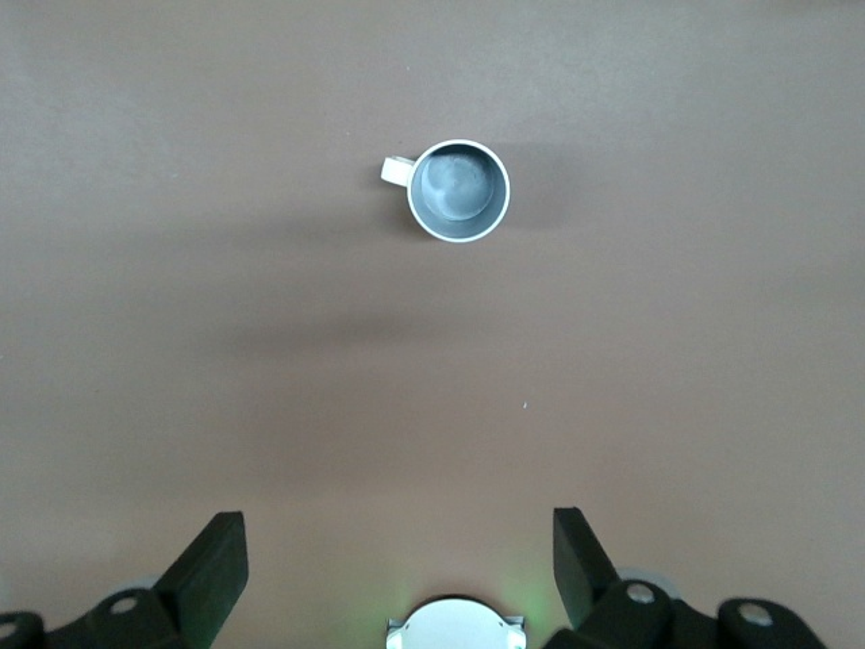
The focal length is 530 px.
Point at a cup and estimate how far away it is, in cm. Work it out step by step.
Position in the image: (457, 183)
Opposite edges: (436, 145), (463, 241)
Span in pixels = √((463 - 436)² + (241 - 145)²) = 100 px
True span ≈ 9.7 cm
Distance from the camera = focal length · true span / span in pixels = 530 · 9.7 / 100 = 51.4 cm
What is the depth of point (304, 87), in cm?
49.6
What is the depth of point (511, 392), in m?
0.599
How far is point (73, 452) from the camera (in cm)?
65.0
